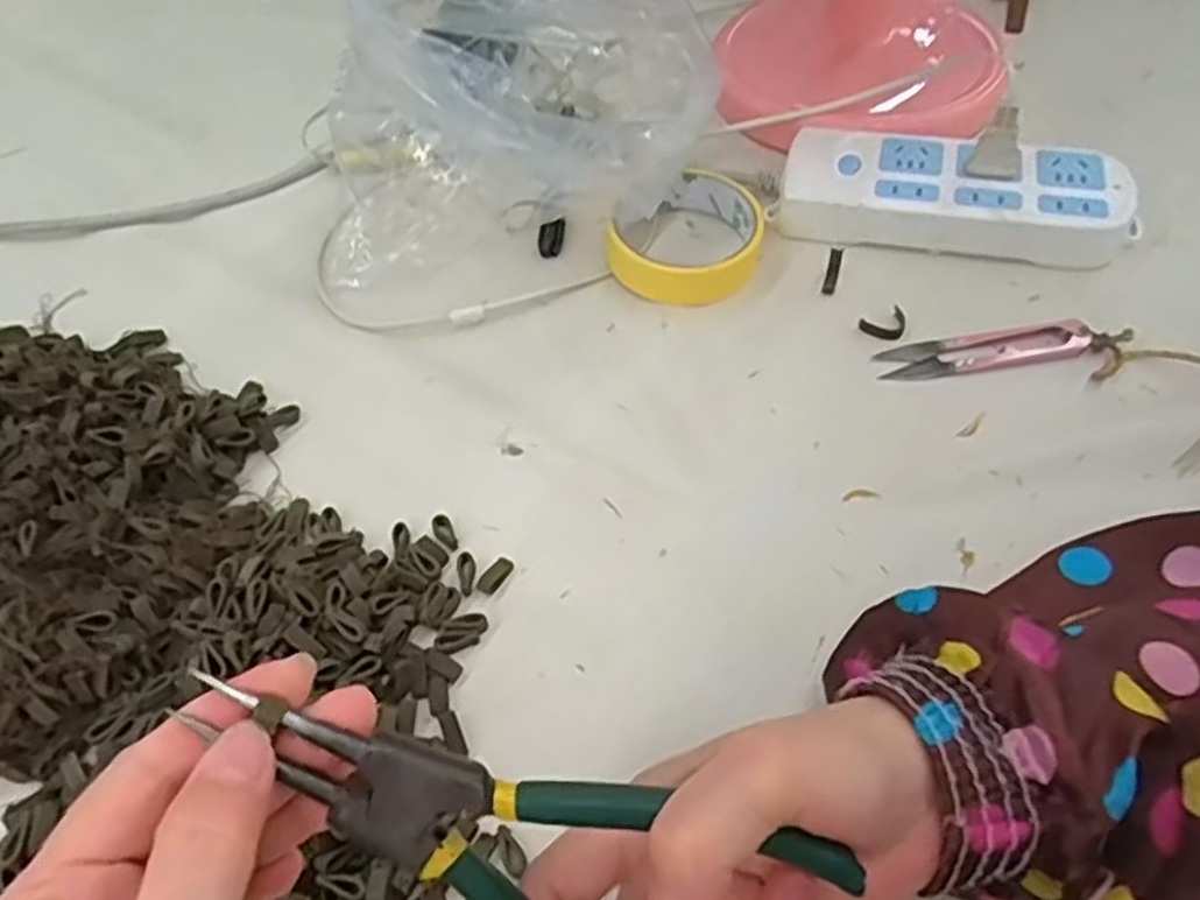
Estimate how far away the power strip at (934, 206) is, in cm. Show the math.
Edge pixels: (782, 178), (1136, 214)
Actual size ≈ 20.4 cm
Size in the image = √((1136 - 782)² + (214 - 178)²) = 356 px
Focal length ≈ 870 px
Depth = focal length × actual size / size in the image = 870 × 20.4 / 356 = 49.9 cm
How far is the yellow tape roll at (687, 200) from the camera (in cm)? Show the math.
Edge pixels: (605, 234), (765, 234)
Actual size ≈ 9.1 cm
Size in the image = 765 - 605 = 160 px
Depth = focal length × actual size / size in the image = 870 × 9.1 / 160 = 49.5 cm
